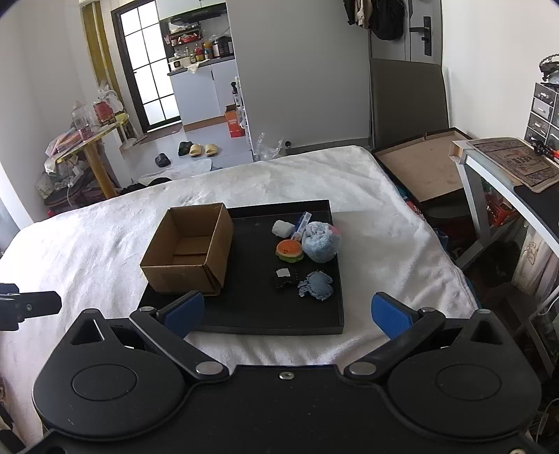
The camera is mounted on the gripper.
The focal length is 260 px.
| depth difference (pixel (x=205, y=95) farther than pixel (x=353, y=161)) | 153 centimeters. |
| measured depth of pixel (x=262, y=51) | 126 centimeters. |
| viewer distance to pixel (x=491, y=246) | 64 centimeters. |
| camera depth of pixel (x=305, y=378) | 5 centimeters. |
